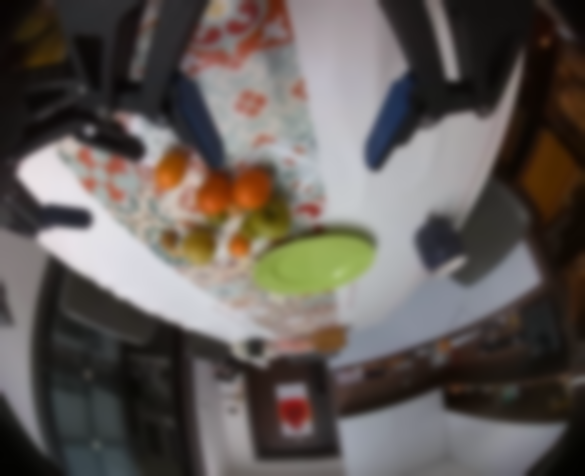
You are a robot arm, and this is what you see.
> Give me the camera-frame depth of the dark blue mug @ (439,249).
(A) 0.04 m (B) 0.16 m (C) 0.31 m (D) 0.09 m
(C)
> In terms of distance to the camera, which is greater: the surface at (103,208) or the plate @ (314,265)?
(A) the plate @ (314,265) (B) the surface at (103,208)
(A)
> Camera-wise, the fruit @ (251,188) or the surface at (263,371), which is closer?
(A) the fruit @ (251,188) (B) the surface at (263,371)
(A)
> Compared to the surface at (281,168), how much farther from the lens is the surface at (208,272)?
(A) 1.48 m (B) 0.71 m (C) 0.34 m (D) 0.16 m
(D)
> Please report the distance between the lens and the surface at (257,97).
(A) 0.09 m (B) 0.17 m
(B)
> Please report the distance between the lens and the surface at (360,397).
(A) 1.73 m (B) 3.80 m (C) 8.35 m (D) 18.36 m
(A)
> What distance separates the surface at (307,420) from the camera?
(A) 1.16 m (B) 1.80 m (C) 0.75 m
(B)
